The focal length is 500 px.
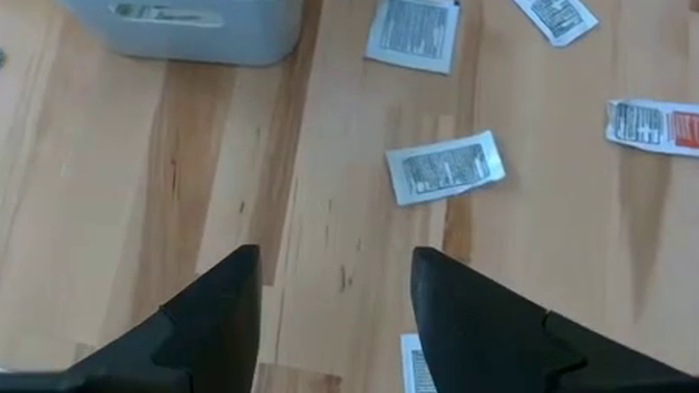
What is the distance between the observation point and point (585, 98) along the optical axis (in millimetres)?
305

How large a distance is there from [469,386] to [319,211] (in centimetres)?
20.4

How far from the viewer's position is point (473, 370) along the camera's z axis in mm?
81

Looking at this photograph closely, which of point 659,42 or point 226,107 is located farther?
point 659,42

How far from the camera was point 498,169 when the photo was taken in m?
0.290

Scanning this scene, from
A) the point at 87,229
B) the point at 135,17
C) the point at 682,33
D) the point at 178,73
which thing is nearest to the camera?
the point at 135,17

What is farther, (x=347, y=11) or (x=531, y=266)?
(x=347, y=11)

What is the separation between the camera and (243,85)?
29.5 cm

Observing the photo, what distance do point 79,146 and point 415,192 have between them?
19.8cm

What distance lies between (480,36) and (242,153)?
160 mm

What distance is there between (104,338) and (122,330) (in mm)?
11

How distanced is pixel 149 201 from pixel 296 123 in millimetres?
96

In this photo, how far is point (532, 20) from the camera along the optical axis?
1.029 feet

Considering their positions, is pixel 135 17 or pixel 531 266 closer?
pixel 135 17

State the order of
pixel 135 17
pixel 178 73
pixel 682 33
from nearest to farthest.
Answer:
1. pixel 135 17
2. pixel 178 73
3. pixel 682 33

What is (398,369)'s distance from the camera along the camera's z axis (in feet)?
0.874

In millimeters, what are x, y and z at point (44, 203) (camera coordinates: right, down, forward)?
(-177, 4, 273)

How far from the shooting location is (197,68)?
29.5 cm

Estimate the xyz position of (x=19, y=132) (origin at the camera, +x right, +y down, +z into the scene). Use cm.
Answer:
(-19.9, -3.9, 28.0)

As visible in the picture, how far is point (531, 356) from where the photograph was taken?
6.7 cm

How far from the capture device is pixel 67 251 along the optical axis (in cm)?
26.8

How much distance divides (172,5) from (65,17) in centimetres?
11.9

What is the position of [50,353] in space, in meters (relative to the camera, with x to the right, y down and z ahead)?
(-0.162, 0.085, 0.256)
